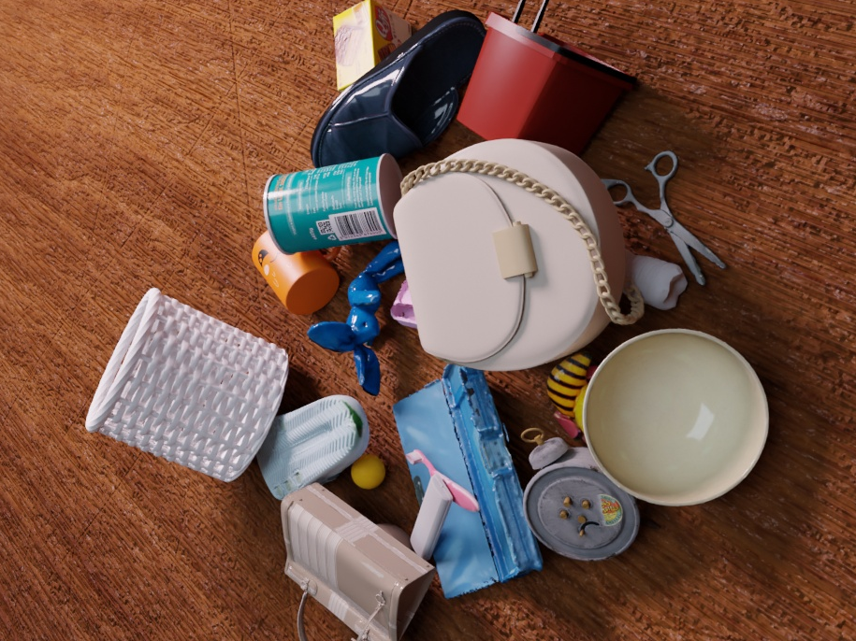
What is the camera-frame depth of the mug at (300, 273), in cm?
110.3
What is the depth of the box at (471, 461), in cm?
91.1
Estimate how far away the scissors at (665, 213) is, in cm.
83.5
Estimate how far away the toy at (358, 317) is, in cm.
100.2
